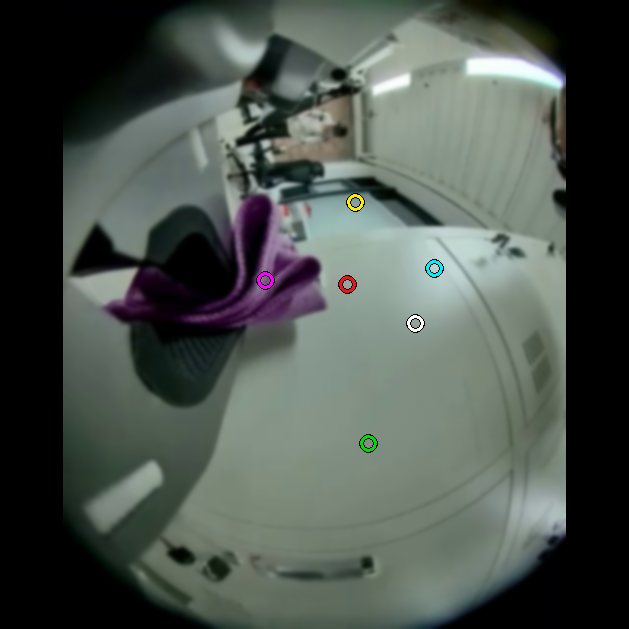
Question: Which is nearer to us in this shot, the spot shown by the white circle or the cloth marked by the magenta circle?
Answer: the cloth marked by the magenta circle

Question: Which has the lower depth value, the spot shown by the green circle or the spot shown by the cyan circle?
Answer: the spot shown by the green circle

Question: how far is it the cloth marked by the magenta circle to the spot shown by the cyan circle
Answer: 17.9 centimeters

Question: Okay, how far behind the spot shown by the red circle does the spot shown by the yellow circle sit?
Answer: 188.6 centimeters

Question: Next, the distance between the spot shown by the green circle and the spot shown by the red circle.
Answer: 13.5 centimeters

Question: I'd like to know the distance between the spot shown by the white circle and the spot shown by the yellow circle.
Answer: 265.4 centimeters

